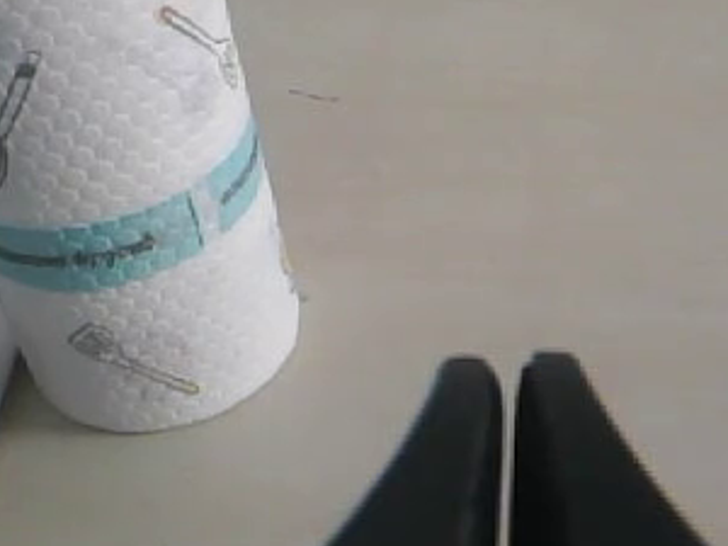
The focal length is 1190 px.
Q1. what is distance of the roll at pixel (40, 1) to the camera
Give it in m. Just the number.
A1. 0.269

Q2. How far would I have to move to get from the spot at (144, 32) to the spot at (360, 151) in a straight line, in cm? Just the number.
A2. 17.8

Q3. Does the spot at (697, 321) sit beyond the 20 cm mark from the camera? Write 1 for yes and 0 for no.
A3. 1

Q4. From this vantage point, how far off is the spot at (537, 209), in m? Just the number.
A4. 0.416

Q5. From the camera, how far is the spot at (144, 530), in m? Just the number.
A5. 0.340

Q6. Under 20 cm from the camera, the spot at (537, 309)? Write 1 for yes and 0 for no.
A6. 0

